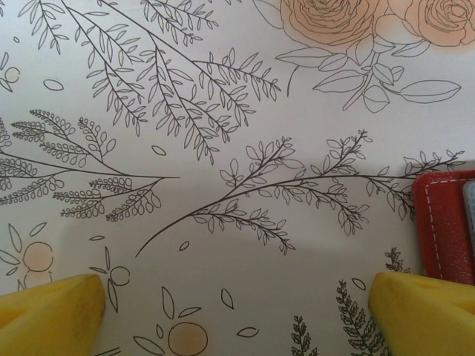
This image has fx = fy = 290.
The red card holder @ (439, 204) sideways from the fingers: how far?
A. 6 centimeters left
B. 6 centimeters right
B

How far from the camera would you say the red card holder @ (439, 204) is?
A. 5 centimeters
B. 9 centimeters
B

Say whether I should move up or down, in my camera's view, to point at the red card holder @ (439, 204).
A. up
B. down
A

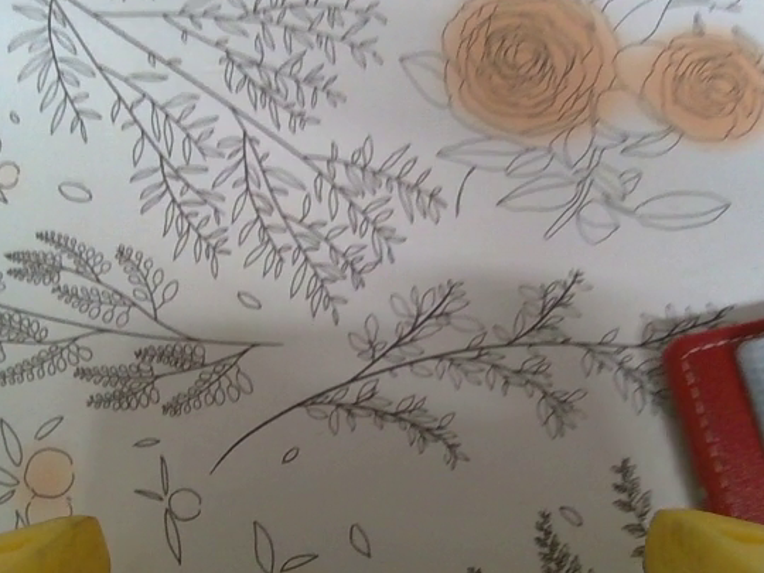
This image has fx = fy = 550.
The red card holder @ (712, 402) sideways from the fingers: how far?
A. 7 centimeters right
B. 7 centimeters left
A

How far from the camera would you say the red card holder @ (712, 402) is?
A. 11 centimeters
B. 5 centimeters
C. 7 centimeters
A

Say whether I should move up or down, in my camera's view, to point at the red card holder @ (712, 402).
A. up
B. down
A

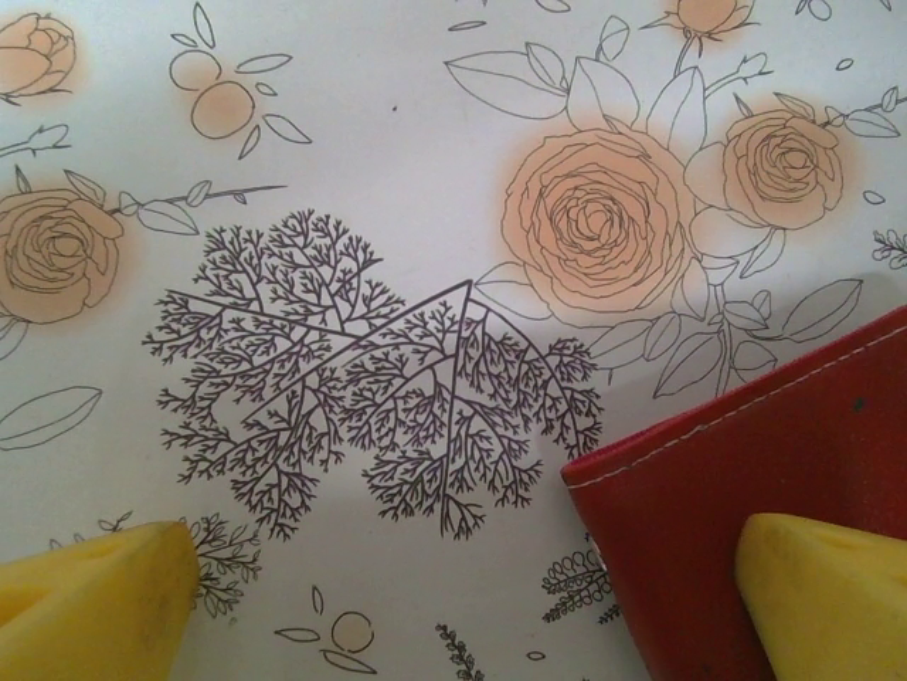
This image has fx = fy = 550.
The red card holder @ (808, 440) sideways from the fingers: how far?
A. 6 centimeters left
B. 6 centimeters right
B

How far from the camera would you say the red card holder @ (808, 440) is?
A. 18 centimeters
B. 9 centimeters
B

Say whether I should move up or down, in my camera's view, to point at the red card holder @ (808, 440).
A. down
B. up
B

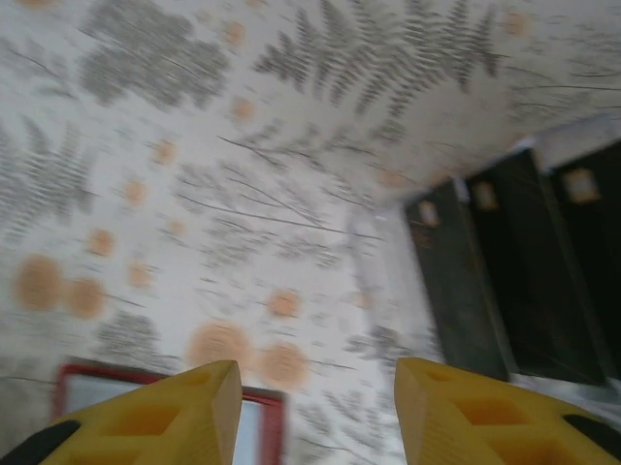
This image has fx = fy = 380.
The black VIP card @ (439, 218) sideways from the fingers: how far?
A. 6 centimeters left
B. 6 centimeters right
B

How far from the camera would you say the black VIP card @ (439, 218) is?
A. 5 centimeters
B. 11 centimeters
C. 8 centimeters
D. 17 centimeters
D

